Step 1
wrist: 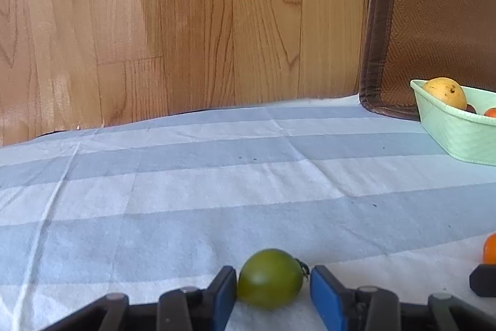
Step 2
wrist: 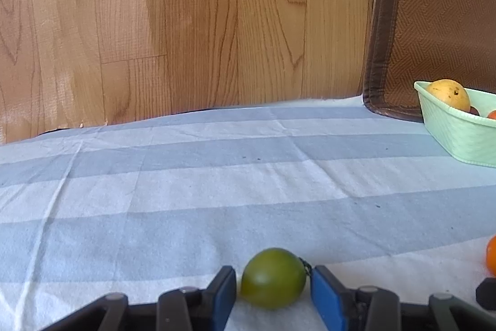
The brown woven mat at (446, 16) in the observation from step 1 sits 42 cm from the camera.
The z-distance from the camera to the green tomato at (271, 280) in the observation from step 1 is 15 cm.
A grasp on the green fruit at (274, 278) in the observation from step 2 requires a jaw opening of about 3 cm.
